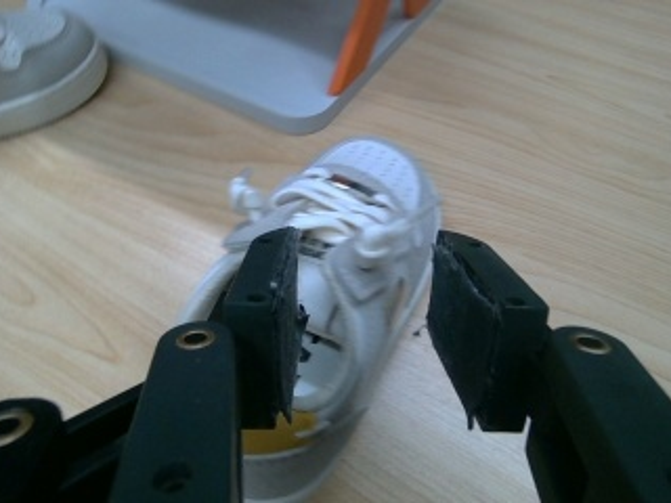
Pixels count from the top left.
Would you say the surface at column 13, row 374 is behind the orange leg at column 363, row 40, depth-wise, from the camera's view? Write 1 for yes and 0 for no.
0
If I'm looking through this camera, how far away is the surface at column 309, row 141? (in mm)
258
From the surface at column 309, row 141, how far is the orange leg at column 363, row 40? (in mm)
65
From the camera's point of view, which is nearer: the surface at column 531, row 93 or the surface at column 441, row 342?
surface at column 441, row 342
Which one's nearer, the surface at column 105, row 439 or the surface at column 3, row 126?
surface at column 105, row 439
